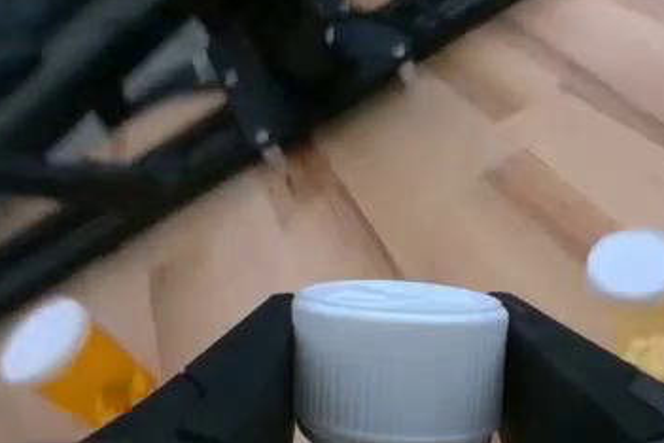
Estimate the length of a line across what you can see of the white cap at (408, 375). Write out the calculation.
Physical size ≈ 3.0 cm
Opposite edges: (296, 370), (502, 380)
Apparent size = √((502 − 296)² + (380 − 370)²) = 206 px
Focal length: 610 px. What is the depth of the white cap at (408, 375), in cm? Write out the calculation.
Distance from the camera = focal length × physical size / apparent size = 610 × 3.0 / 206 = 8.9 cm
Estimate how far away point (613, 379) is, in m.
0.072
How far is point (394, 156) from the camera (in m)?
0.373
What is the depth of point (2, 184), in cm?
38.2
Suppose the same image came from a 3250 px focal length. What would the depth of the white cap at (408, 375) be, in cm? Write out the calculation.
Distance from the camera = focal length × physical size / apparent size = 3250 × 3.0 / 206 = 47.3 cm
